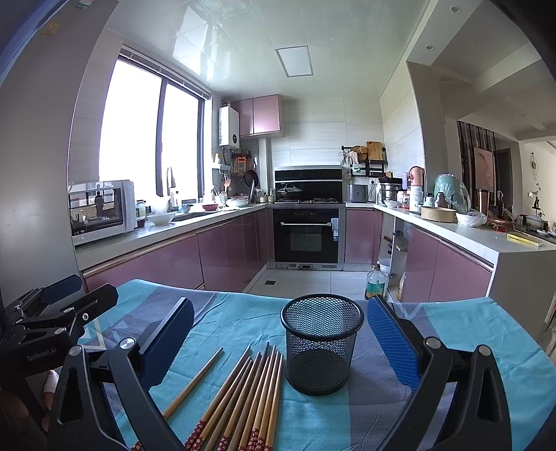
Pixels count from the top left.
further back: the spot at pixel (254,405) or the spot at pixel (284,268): The spot at pixel (284,268)
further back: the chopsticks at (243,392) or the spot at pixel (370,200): The spot at pixel (370,200)
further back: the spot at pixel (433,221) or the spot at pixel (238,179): The spot at pixel (238,179)
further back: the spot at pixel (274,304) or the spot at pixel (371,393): The spot at pixel (274,304)
